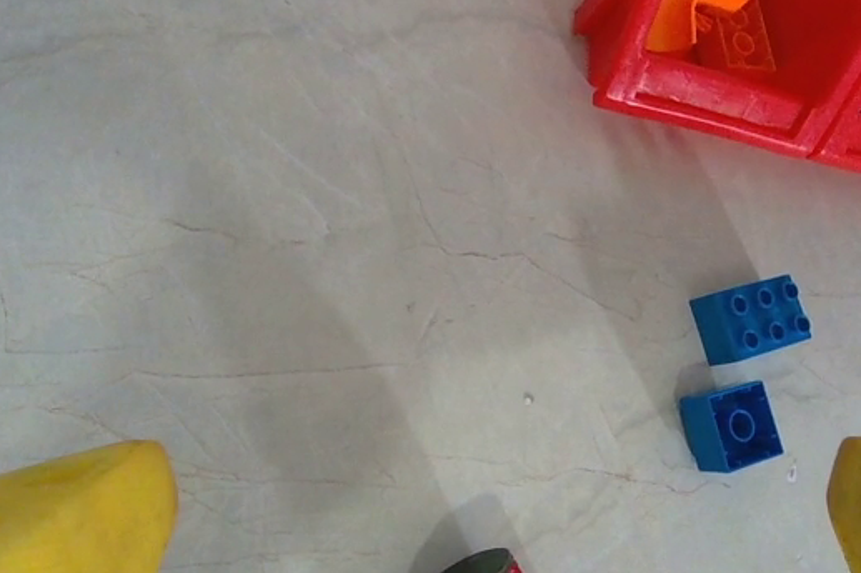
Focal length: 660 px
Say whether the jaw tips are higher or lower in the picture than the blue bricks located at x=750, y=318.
Lower
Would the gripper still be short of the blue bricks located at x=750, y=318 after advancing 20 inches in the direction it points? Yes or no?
No
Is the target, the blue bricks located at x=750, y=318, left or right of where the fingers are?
Right
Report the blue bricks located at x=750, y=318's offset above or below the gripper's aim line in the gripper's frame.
Down: 3.7 inches
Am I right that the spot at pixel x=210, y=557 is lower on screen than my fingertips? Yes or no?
Yes
